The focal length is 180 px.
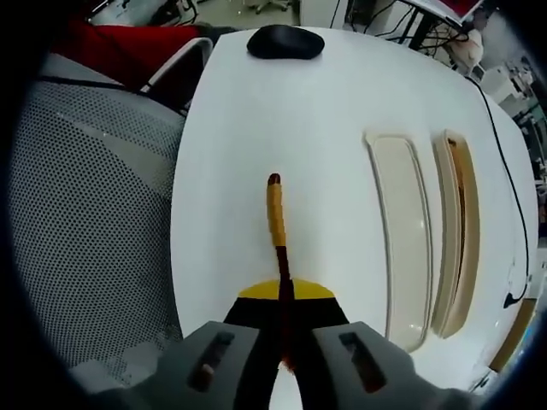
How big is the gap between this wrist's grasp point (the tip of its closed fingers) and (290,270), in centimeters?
0.9

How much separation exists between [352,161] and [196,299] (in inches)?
7.37

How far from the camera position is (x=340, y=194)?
0.471ft

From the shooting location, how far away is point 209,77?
177mm

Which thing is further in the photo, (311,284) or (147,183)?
(147,183)

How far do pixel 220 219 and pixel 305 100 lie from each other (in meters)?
0.14

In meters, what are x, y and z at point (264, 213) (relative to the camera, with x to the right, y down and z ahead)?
(-0.015, 0.011, 0.144)

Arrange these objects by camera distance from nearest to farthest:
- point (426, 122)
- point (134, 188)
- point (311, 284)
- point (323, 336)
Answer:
point (323, 336), point (311, 284), point (134, 188), point (426, 122)

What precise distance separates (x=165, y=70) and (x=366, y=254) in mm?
639

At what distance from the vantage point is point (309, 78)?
16.8cm

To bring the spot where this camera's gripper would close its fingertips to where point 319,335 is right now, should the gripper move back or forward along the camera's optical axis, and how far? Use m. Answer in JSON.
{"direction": "back", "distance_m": 0.073}

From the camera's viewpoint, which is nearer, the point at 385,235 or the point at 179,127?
the point at 385,235

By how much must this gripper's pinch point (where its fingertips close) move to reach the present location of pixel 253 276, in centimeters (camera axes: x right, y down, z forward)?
(-3.5, 0.6, 0.7)

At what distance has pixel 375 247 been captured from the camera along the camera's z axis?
0.13 meters

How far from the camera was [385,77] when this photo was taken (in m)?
0.17

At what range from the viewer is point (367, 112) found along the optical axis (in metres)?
0.16

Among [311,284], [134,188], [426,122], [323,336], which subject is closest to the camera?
[323,336]

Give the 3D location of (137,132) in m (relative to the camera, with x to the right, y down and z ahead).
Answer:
(-0.140, -0.064, 0.122)

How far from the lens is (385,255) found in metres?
0.13

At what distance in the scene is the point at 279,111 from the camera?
0.16 m

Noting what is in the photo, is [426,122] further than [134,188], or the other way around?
[426,122]

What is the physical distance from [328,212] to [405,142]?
4.48 inches

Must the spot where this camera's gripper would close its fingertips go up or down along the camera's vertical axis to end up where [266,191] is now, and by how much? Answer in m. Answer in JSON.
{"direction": "up", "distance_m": 0.062}

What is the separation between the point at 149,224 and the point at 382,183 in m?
0.23

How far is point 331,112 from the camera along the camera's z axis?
158 millimetres

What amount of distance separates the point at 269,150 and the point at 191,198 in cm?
8.3

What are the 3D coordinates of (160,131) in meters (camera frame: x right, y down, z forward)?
(-0.128, -0.071, 0.146)
